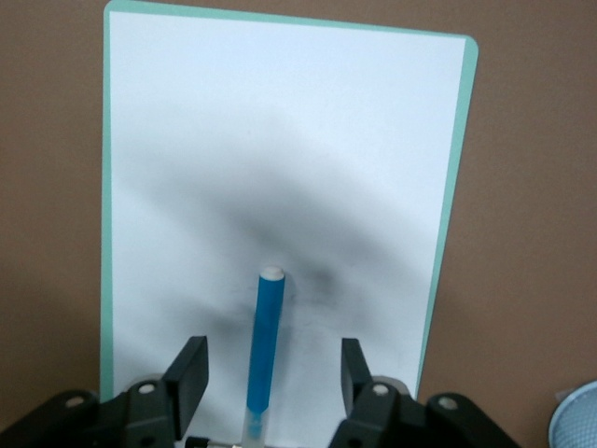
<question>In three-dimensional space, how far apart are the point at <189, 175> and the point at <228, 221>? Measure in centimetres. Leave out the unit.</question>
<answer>3.7</answer>
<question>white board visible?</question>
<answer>Yes</answer>
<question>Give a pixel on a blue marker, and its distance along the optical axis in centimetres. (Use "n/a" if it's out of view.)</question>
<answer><263, 351>, 23.1 cm</answer>
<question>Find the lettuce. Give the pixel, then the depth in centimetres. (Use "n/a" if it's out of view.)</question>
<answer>n/a</answer>
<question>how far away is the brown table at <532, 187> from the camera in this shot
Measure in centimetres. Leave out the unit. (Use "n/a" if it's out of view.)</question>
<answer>22.5</answer>
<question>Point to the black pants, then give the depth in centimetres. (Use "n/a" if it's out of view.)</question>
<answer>n/a</answer>
